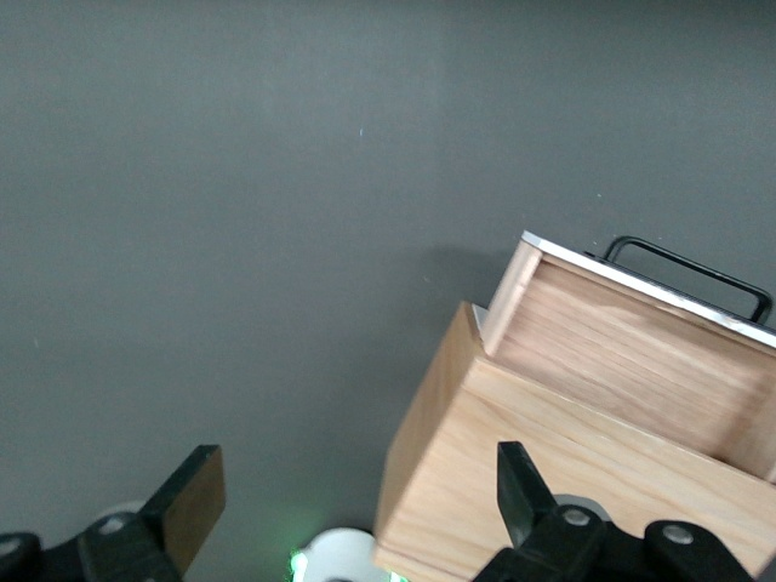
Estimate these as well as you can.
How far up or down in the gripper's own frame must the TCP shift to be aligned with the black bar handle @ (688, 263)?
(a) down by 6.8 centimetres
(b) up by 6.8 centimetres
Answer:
(b)
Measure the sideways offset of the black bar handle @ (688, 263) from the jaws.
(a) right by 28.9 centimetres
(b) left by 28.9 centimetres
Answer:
(a)
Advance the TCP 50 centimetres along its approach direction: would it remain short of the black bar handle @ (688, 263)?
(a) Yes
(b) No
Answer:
(b)
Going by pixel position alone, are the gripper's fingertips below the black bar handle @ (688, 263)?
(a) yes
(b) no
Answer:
(a)
